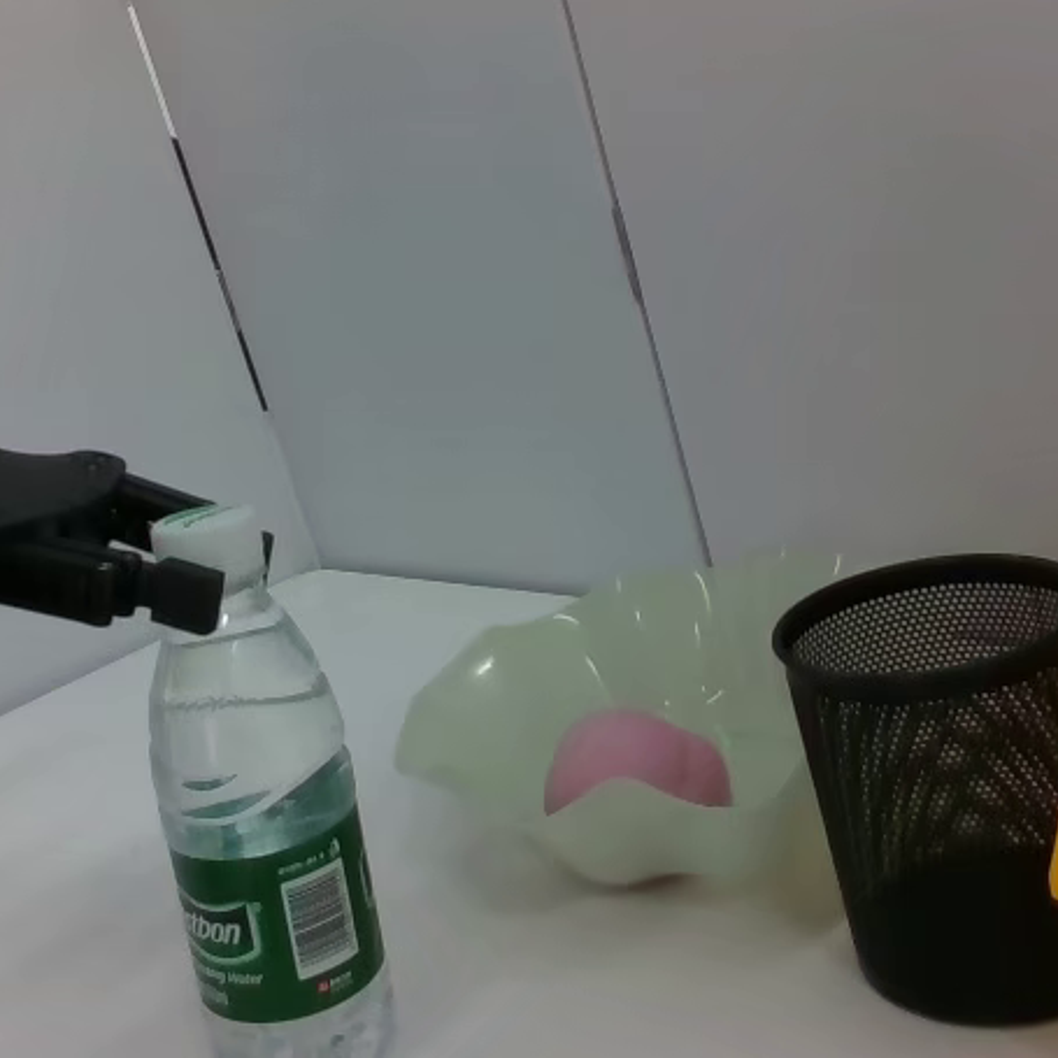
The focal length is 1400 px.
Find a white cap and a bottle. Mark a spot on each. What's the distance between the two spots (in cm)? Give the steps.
White cap: pixel (215, 535), depth ~ 41.9 cm
Bottle: pixel (252, 768), depth ~ 41.6 cm
Difference across the image ~ 7.0 cm
Depth difference = 41.9 - 41.6 = 0.3 cm
Distance = sqrt(difference across the image**2 + depth difference**2) = sqrt(7.0**2 + 0.3**2) = 7.0 cm
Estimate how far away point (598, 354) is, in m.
0.738
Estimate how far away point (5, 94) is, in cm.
92.9
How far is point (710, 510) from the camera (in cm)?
71.6
